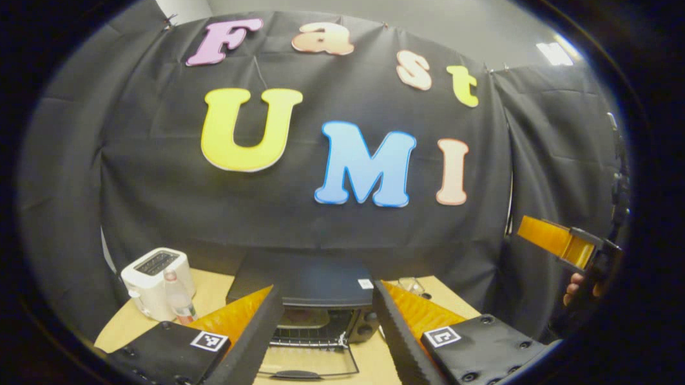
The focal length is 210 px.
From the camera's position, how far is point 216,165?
1.914 feet

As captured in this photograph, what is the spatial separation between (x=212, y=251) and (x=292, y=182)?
0.42 metres

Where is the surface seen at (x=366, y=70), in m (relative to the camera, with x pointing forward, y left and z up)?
(0.687, -0.109, 0.552)

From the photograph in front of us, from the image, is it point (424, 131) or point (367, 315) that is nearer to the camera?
point (367, 315)

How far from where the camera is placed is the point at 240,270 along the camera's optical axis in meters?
0.42

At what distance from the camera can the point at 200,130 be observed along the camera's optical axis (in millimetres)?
561

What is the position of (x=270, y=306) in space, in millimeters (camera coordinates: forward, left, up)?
(112, 46, -87)

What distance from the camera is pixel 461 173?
2.691ft

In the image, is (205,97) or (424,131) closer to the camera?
(205,97)

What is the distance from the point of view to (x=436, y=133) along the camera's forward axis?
30.83 inches

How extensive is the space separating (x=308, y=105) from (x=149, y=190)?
69.5cm

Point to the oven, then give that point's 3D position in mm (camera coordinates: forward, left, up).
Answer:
[311,304], at (346, 55, -249)

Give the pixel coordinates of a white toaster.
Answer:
[156,281]

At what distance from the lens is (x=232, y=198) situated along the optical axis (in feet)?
2.00

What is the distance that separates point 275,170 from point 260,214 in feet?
0.57

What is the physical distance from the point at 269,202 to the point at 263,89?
0.46 m

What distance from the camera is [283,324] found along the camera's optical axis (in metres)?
0.39

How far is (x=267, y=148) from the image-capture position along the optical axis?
62.4 centimetres

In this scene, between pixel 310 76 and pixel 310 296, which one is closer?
pixel 310 296
